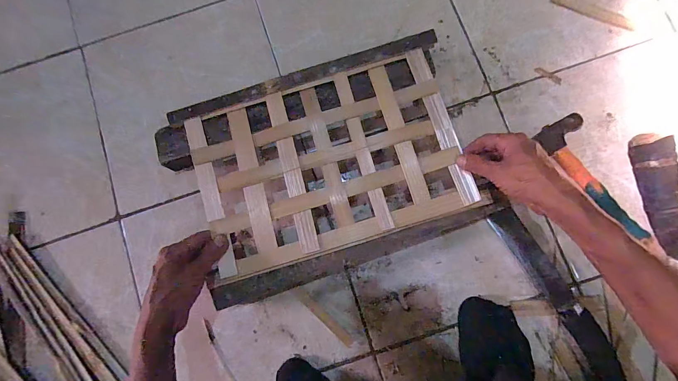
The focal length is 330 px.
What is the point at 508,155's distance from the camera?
388 mm

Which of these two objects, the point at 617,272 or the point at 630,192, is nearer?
the point at 617,272

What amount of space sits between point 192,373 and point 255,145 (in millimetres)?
337

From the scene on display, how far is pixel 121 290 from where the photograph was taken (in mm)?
492

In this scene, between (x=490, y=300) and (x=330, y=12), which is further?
(x=330, y=12)

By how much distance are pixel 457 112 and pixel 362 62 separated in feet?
0.55

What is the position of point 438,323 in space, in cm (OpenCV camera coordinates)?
(14.0, 18.9, 46.8)

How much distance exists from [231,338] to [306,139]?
0.996 feet

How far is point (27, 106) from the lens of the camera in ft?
1.82

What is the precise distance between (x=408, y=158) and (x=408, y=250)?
136mm

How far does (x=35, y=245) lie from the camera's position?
0.51 m

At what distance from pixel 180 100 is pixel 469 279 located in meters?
0.52

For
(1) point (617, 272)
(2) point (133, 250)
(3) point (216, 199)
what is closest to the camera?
(1) point (617, 272)

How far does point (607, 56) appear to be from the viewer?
1.664 ft

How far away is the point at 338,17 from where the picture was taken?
0.54 m

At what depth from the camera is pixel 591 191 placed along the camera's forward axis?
1.516ft

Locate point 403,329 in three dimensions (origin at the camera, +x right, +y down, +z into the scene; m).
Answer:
(0.091, 0.198, 0.470)

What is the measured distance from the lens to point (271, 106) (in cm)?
46.2

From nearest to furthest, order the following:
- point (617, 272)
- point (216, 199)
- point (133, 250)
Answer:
point (617, 272) → point (216, 199) → point (133, 250)

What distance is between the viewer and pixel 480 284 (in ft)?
1.55

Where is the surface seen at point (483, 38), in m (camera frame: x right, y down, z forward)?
(0.229, -0.241, 0.524)

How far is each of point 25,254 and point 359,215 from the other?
505mm
